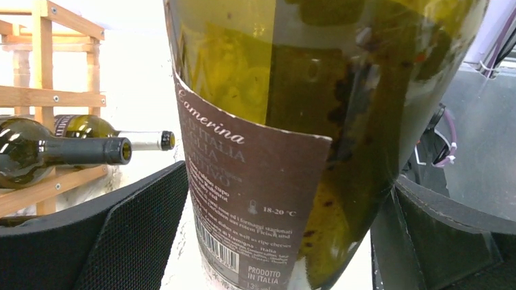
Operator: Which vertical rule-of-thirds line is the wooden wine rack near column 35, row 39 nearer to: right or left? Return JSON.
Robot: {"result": "left"}
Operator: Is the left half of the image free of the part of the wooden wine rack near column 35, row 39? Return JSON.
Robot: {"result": "no"}
